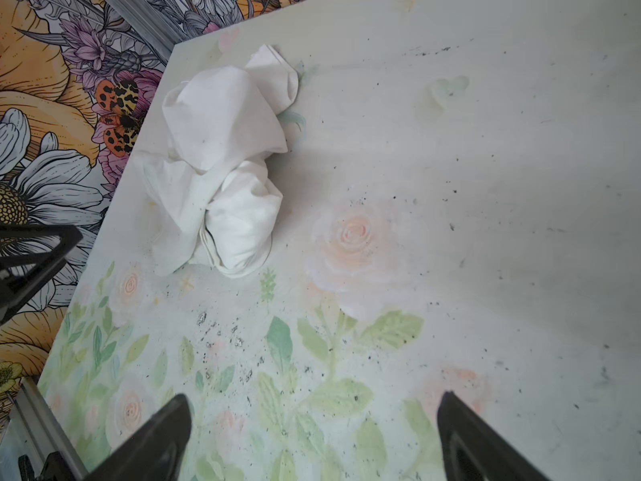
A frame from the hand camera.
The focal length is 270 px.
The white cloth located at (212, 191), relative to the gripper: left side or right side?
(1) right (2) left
(2)
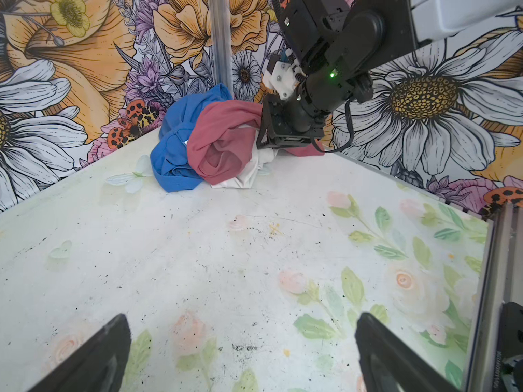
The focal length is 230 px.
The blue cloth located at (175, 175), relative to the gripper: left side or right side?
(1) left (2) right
(1)
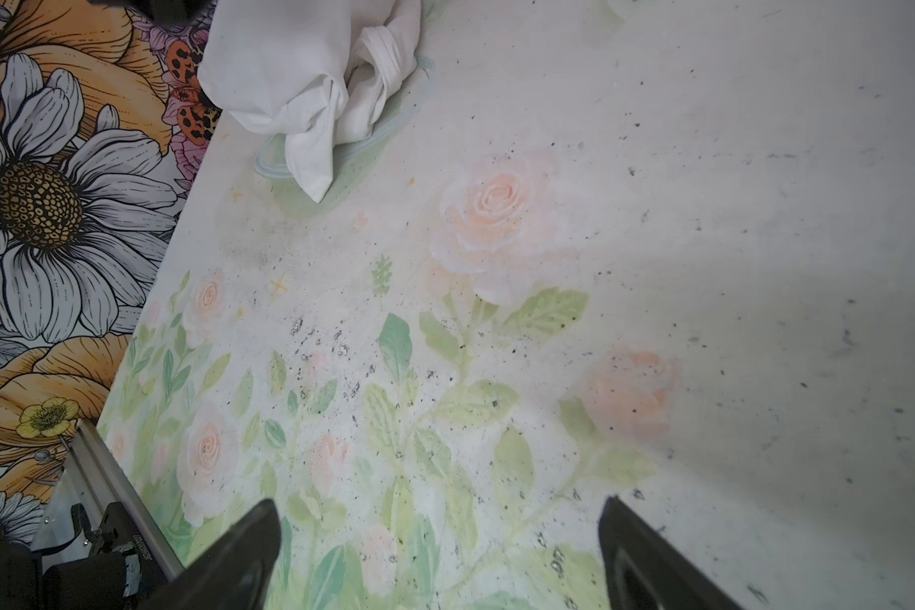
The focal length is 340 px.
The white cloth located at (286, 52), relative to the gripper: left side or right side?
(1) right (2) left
(2)
